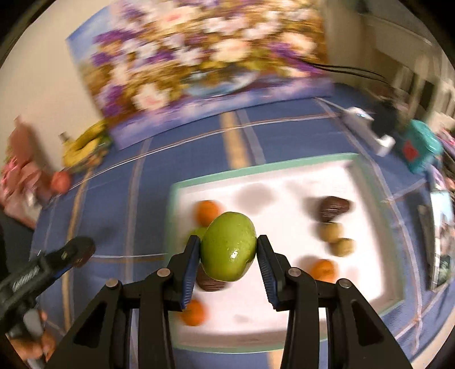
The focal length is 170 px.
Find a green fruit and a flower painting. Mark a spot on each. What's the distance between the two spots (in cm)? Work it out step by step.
Green fruit: pixel (228, 245), depth: about 10.3 cm
Flower painting: pixel (158, 67), depth: about 27.3 cm
Offset in the image plane: about 33.2 cm
Depth offset = 27.3 - 10.3 = 17.0 cm
Total distance = sqrt(offset in the image plane^2 + depth offset^2) = sqrt(33.2^2 + 17.0^2) = 37.3 cm
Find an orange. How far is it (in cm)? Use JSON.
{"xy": [193, 315], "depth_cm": 15.4}
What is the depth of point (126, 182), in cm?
32.2
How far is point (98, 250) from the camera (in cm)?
25.3
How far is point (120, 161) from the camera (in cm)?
37.2
